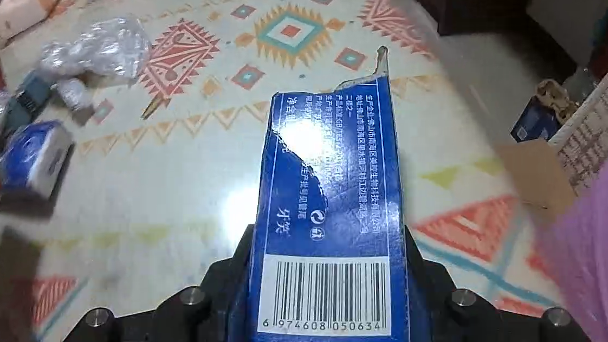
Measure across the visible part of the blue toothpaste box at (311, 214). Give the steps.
Physical span ≈ 4.4 cm
Opposite edges: (257, 217), (401, 211)
Span in pixels = √((401 − 257)² + (217 − 211)²) = 144 px
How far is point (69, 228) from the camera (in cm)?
15.3
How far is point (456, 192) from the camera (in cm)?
16.6
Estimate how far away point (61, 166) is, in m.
0.179
